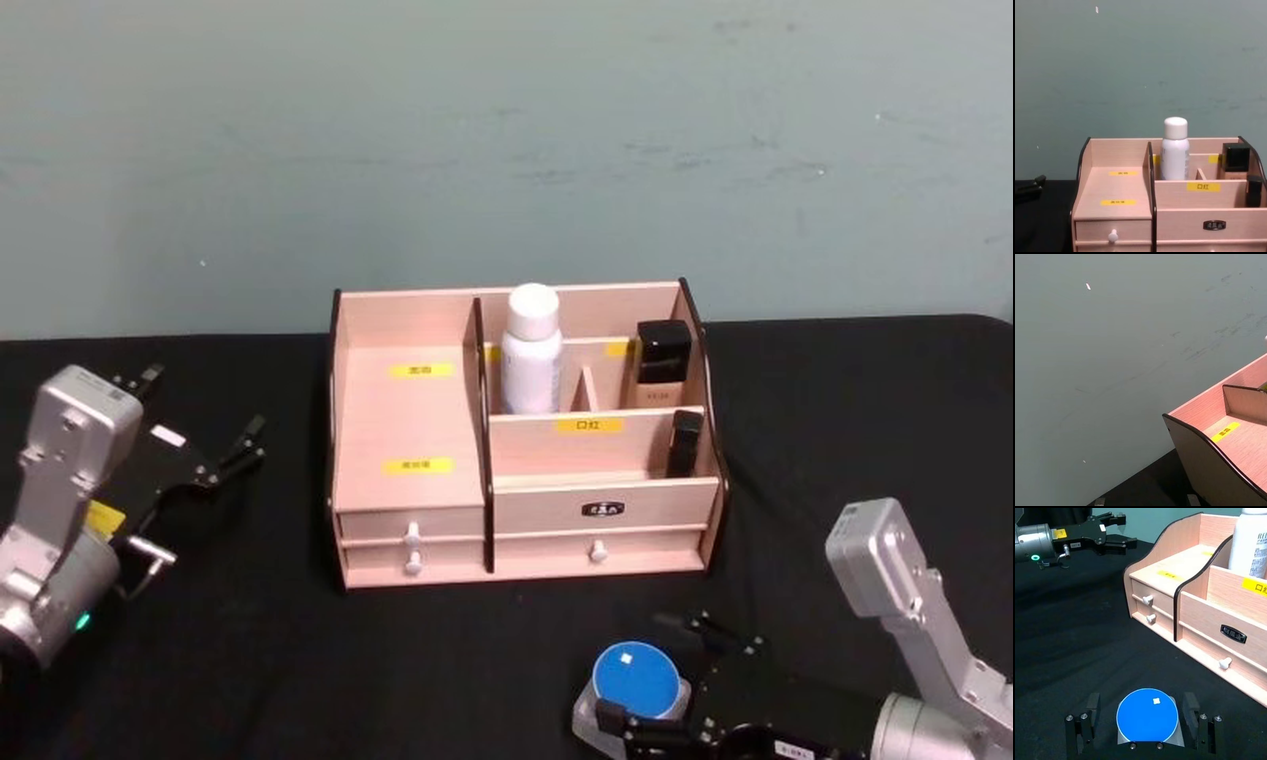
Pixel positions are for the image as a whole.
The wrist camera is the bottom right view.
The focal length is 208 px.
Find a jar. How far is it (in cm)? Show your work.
Position in the image: (1148, 717)
Endpoints: (1116, 715), (1178, 717)
Span in the image = sqrt((1178 - 1116)^2 + (717 - 715)^2) = 62 px
Physical span: about 5.4 cm
Distance = focal length * physical span / span in the image = 208 * 5.4 / 62 = 18.1 cm
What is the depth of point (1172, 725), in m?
0.171
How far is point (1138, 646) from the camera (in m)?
0.325
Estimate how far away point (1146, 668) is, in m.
0.289
